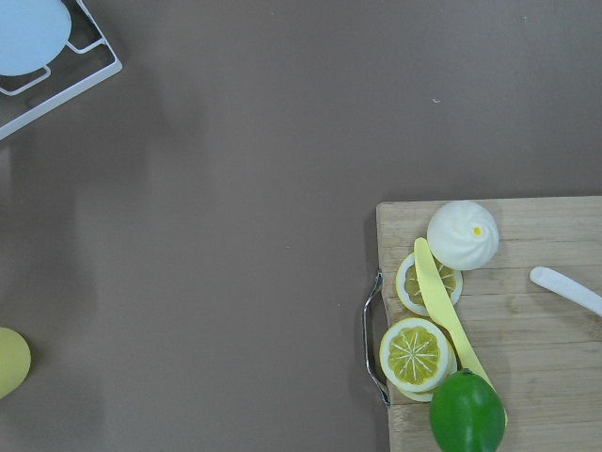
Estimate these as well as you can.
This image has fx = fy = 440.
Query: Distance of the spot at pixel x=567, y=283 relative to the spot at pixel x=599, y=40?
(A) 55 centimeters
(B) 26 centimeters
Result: B
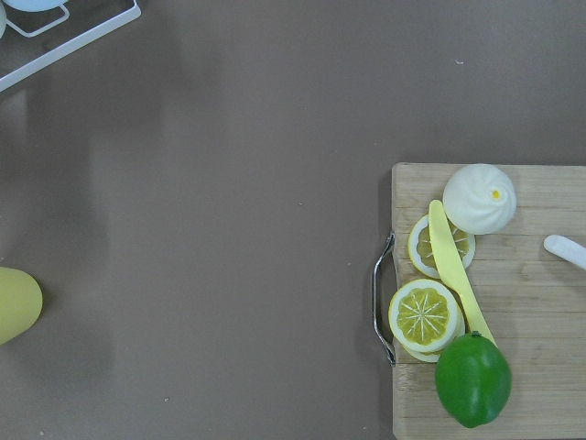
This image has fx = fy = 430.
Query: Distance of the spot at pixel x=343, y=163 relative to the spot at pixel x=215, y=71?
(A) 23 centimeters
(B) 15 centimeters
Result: B
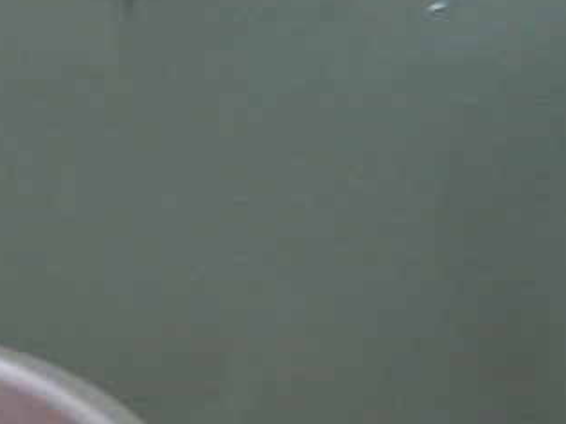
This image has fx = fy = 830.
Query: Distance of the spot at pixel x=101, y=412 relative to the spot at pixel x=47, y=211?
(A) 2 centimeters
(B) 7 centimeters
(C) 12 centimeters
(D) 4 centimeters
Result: C
